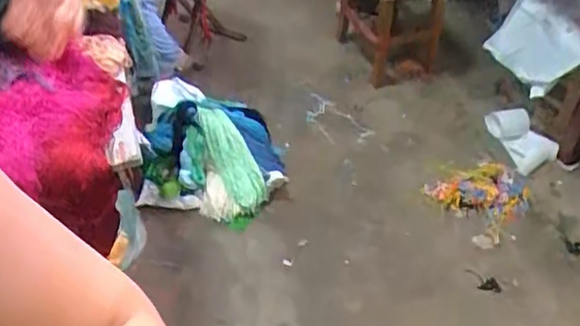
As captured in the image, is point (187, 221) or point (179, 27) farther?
point (179, 27)

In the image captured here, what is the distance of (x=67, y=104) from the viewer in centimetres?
118.2

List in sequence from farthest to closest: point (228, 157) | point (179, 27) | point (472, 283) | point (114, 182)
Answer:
point (179, 27)
point (228, 157)
point (472, 283)
point (114, 182)

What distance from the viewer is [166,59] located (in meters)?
2.189

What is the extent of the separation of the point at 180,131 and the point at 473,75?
118.0cm

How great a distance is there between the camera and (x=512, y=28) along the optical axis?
1.802m

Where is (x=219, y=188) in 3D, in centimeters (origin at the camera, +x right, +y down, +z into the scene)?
(-21.3, 7.7, 179.7)

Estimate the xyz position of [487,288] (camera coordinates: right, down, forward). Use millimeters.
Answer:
(527, 335, 1585)

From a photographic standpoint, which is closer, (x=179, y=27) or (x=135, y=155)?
(x=135, y=155)

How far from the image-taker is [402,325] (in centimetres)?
162.2

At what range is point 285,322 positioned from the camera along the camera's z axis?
1.506m

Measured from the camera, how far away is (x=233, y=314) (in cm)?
161.5

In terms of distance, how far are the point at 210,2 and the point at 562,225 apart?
5.251ft

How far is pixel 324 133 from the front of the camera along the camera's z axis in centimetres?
209.5

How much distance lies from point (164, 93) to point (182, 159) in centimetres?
31.9

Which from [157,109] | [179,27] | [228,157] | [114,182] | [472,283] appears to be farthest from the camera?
[179,27]

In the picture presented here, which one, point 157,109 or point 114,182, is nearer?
point 114,182

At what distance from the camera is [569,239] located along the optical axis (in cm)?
163.4

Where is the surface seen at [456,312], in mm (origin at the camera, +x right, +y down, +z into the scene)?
(467, 420, 1668)

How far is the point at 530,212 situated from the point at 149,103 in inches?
50.59

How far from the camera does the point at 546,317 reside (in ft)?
5.016

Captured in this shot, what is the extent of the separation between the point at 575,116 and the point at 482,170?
343 millimetres

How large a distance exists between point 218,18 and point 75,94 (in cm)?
139.5
